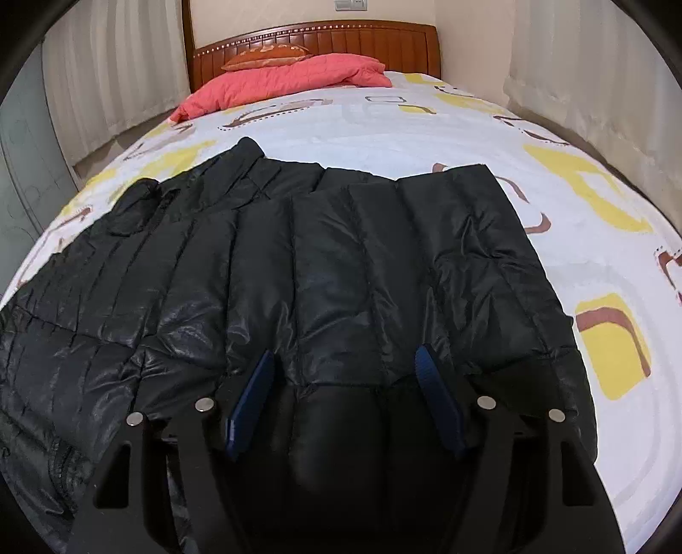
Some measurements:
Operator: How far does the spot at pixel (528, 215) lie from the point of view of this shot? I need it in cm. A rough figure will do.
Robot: 20 cm
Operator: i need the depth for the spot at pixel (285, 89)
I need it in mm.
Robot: 740 mm
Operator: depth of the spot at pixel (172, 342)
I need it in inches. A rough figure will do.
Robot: 4 in
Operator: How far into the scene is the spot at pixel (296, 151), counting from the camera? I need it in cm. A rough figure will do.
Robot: 32 cm
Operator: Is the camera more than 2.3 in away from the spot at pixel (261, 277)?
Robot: yes
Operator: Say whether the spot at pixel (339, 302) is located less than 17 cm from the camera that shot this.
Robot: yes
